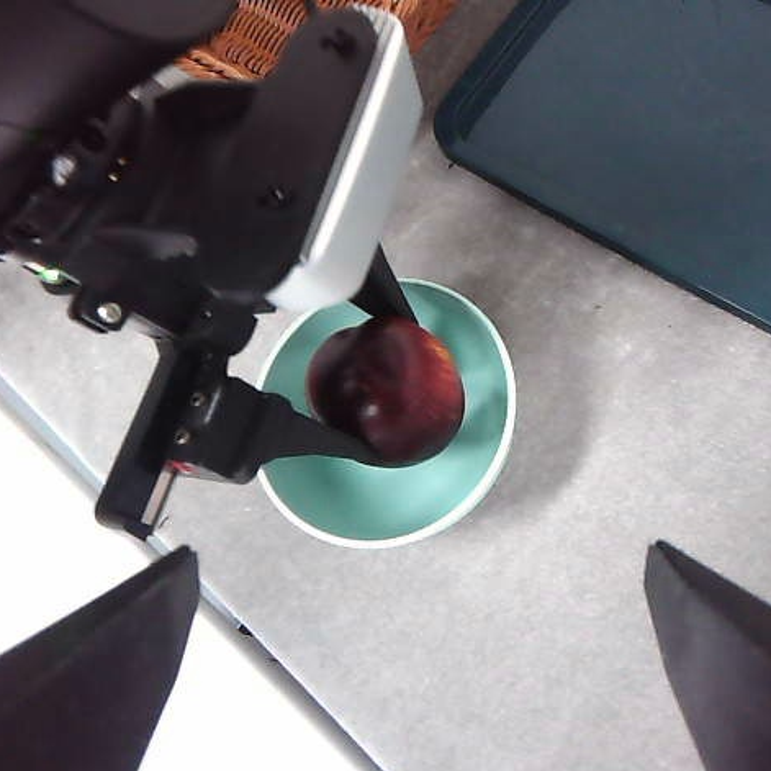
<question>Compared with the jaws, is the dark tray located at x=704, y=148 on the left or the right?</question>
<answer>Right</answer>
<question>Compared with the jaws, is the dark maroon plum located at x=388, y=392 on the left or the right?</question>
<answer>Left</answer>
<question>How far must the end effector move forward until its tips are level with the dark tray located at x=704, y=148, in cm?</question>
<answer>27.5 cm</answer>
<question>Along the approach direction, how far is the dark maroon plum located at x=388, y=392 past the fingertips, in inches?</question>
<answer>5.3 in</answer>
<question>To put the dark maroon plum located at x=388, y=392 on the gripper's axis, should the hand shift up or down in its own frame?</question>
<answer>Down</answer>
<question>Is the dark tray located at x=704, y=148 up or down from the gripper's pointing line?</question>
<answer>Up</answer>
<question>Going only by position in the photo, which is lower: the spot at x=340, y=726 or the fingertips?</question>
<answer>The spot at x=340, y=726</answer>
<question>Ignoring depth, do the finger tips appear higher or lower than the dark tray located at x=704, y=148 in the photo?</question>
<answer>Lower</answer>
